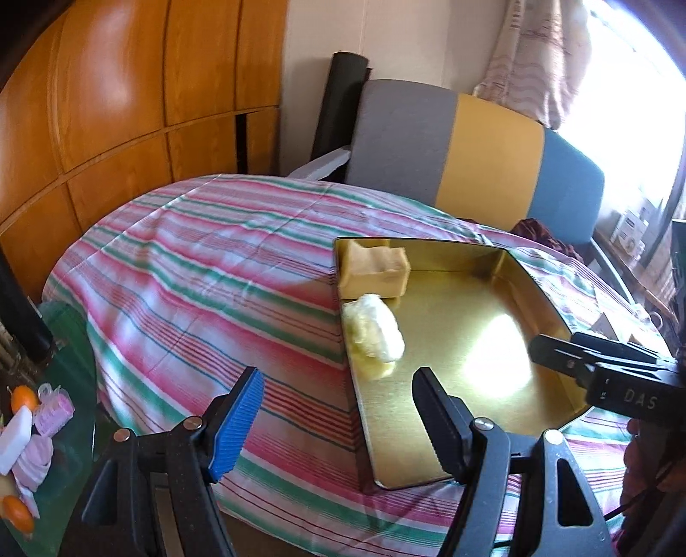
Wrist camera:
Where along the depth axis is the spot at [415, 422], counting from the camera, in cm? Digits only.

21.3

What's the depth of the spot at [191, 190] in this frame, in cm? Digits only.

56.2

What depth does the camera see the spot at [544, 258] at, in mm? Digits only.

433

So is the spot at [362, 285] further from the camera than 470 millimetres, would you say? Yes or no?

No

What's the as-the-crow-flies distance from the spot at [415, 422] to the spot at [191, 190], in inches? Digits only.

27.1

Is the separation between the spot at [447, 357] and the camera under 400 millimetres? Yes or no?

Yes

